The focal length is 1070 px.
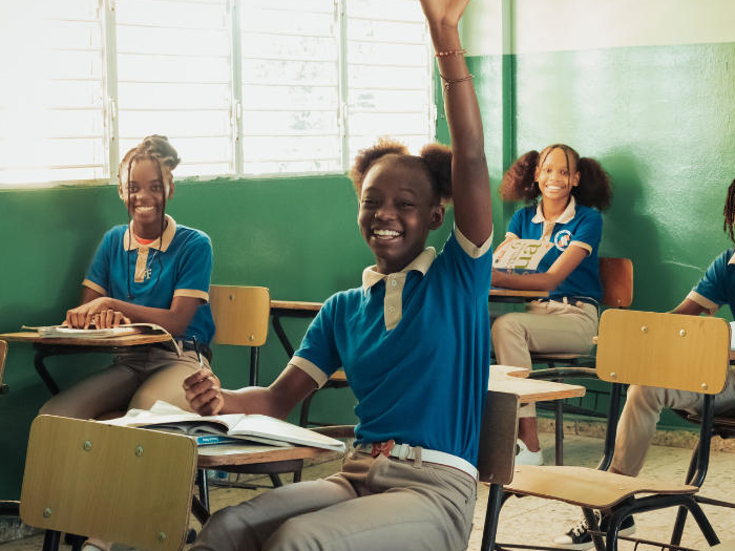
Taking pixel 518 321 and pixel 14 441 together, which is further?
pixel 518 321

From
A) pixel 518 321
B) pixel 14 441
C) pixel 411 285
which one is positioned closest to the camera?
pixel 411 285

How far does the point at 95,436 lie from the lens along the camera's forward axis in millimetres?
1797

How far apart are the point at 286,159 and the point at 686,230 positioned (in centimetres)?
198

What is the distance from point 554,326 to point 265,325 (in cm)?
143

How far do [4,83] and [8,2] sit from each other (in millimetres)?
296

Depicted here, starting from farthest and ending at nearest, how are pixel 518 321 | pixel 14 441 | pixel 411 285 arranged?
pixel 518 321 > pixel 14 441 > pixel 411 285

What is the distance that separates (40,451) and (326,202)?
3306 millimetres

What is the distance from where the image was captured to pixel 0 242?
3.92 m

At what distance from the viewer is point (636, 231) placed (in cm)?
538

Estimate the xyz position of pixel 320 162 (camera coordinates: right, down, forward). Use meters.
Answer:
(-0.23, -0.55, 5.18)

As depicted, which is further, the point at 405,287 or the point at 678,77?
the point at 678,77

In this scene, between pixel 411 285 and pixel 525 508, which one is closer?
pixel 411 285

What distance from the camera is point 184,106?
459cm

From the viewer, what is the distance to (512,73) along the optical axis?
580cm

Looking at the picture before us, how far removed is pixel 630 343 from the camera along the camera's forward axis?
10.4 ft

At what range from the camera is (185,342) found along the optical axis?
3991mm

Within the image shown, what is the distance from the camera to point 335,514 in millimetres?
1888

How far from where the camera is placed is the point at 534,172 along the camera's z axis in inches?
216

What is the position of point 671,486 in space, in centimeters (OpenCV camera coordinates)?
(74, 51, 257)

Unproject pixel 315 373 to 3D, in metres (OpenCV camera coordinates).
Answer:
(-0.11, 0.21, 2.31)

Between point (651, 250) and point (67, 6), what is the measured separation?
9.81ft

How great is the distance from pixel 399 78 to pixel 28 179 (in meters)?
2.16
